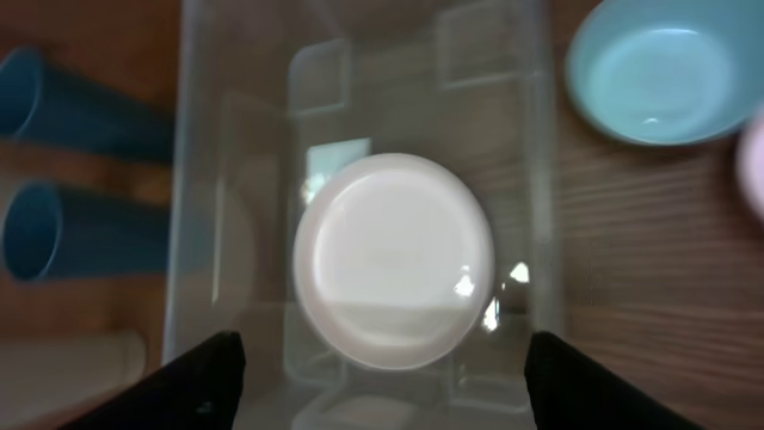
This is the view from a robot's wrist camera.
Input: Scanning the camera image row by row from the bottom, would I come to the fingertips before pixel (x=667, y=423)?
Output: No.
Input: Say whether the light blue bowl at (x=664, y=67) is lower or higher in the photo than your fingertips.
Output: In the photo, the light blue bowl at (x=664, y=67) appears higher than the fingertips.
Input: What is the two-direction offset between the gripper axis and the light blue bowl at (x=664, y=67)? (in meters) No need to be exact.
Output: Shift 0.22 meters to the right and 0.05 meters up.
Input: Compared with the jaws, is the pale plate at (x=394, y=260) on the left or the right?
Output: The pale plate at (x=394, y=260)? right.
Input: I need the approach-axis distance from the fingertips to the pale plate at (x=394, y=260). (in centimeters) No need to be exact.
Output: 23 centimeters along the approach axis.
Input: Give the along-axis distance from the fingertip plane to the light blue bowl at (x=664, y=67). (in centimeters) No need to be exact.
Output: Roughly 24 centimeters ahead of the tips.
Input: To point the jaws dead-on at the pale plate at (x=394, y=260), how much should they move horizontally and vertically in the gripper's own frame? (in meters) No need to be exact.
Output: The sideways and vertical offset from the gripper's axis to the pale plate at (x=394, y=260) is 0.01 meters to the right and 0.11 meters down.
